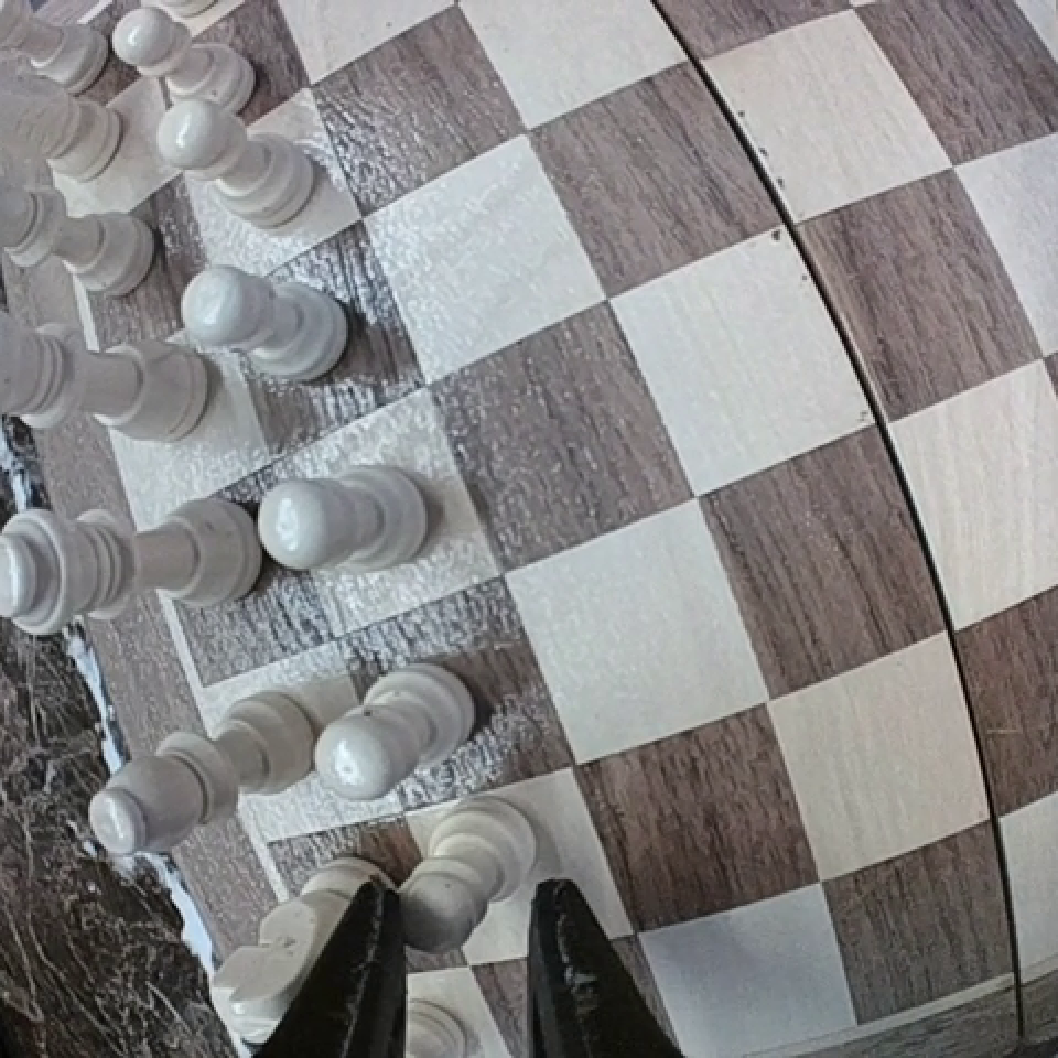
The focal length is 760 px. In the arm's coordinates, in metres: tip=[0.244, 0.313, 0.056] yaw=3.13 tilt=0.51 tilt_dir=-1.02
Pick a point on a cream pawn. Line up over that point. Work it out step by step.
Cream pawn: pixel (474, 849)
Going straight down, the gripper lands at: (467, 913)
Gap right in the picture ≈ -0.001 m
Gap up in the picture ≈ 0.007 m
Picture right, in the arm's axes = (cos(yaw), sin(yaw)) = (cos(3.13), sin(3.13)) = (-1.000, 0.012)
Picture up, in the arm's axes = (-sin(yaw), cos(yaw)) = (-0.012, -1.000)
Move = gap right × picture right + gap up × picture up = -0.001 × (-1.000, 0.012) + 0.007 × (-0.012, -1.000) = (0.001, -0.007) m
Target = tip + move = (0.244, 0.313) + (0.001, -0.007) = (0.245, 0.306) m
Length of the move = √(0.001² + (-0.007)²) = 0.007 m
Lined up before the move (within 0.02 m)? 0.007 < 0.02, so yes
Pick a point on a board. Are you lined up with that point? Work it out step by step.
Board: pixel (772, 441)
Going straight down, the gripper lands at: (467, 913)
Gap right in the picture ≈ 0.039 m
Gap up in the picture ≈ 0.063 m
Picture right, in the arm's axes = (cos(yaw), sin(yaw)) = (cos(3.13), sin(3.13)) = (-1.000, 0.012)
Picture up, in the arm's axes = (-sin(yaw), cos(yaw)) = (-0.012, -1.000)
Move = gap right × picture right + gap up × picture up = 0.039 × (-1.000, 0.012) + 0.063 × (-0.012, -1.000) = (-0.040, -0.063) m
Target = tip + move = (0.244, 0.313) + (-0.040, -0.063) = (0.204, 0.250) m
Length of the move = √((-0.040)² + (-0.063)²) = 0.075 m
Lined up (within 0.02 m)? 0.075 ≥ 0.02, so no
